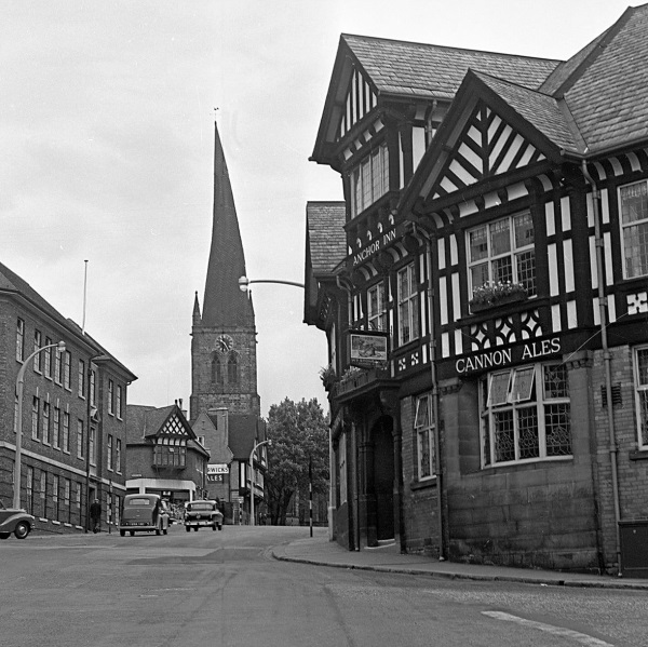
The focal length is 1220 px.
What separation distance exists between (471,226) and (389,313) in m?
4.74

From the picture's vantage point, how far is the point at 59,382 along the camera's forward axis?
6275 cm

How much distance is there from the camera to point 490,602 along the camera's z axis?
15289 mm

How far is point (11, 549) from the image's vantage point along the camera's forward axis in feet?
103

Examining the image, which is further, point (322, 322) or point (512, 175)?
point (322, 322)

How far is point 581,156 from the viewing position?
922 inches

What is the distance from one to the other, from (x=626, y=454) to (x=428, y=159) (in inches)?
317

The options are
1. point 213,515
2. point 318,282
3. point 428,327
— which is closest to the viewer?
point 428,327

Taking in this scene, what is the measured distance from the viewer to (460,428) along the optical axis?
85.1 ft

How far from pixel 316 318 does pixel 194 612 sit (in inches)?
1200

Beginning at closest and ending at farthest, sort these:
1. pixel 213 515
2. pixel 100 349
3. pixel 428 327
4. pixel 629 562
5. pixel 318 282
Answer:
pixel 629 562
pixel 428 327
pixel 318 282
pixel 213 515
pixel 100 349

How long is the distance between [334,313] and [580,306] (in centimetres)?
1648

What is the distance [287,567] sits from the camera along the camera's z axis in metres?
24.6

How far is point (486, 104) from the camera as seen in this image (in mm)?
25781

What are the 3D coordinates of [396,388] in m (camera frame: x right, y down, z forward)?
(1.76, 1.56, 29.39)

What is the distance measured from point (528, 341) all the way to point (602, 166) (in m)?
3.70

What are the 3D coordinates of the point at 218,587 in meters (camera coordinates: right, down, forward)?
(-1.54, 3.86, 17.86)

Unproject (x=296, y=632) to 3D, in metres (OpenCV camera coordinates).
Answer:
(-0.27, 3.04, 12.02)

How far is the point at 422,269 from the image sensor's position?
2822 cm

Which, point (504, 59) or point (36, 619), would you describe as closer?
point (36, 619)

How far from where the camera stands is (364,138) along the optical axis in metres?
32.0

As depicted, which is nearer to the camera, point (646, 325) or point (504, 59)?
point (646, 325)

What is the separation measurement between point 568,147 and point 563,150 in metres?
0.45
